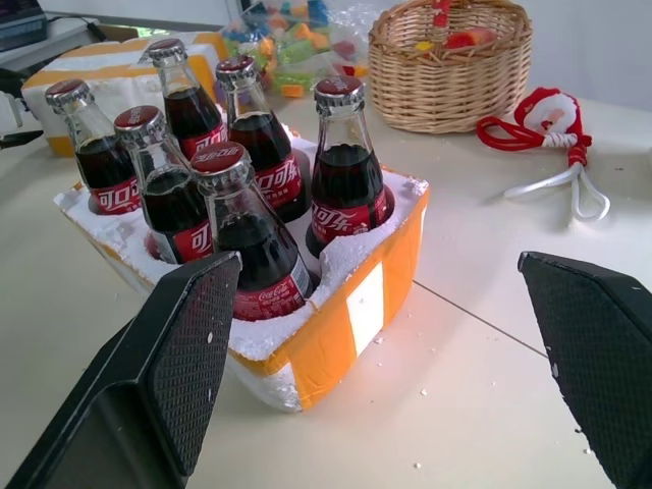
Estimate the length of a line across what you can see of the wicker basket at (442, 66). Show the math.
Real span ≈ 18.6 cm
Endpoints: (370, 66), (529, 66)
Span in the image = 529 - 370 = 159 px
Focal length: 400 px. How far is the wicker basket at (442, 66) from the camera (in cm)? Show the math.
Distance = focal length * real span / span in the image = 400 * 18.6 / 159 = 46.8 cm
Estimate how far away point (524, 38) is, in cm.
43.8
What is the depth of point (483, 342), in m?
0.297
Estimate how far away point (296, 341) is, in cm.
20.6
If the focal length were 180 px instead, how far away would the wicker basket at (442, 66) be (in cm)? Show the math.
Distance = focal length * real span / span in the image = 180 * 18.6 / 159 = 21.1 cm
